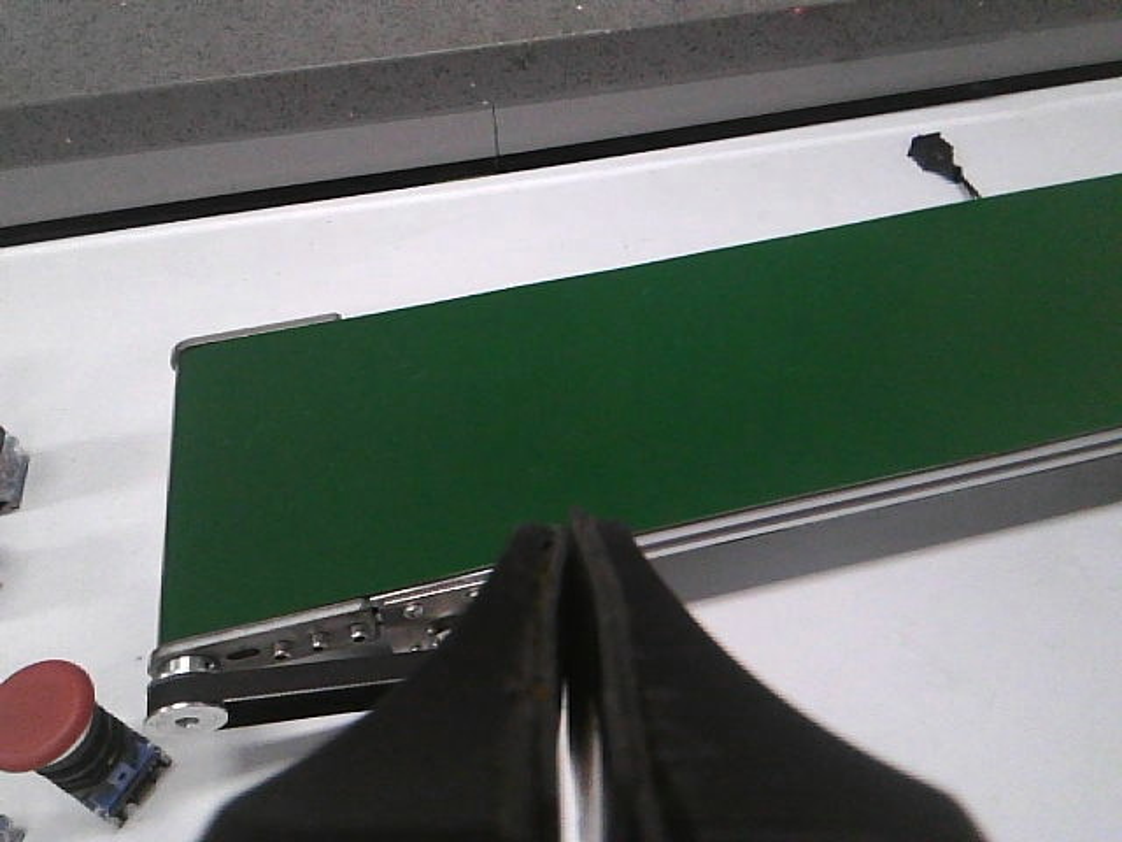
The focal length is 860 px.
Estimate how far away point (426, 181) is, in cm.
59.5
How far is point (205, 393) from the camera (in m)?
0.39
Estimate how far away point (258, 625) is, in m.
0.32
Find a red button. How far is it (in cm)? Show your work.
Pixel: (48, 697)
Edge pixels: (47, 662), (47, 763)
Size in pixels = 763 - 662 = 101 px
Actual size ~ 3.5 cm
Distance from the camera = focal length * actual size / size in pixels = 860 * 3.5 / 101 = 29.8 cm
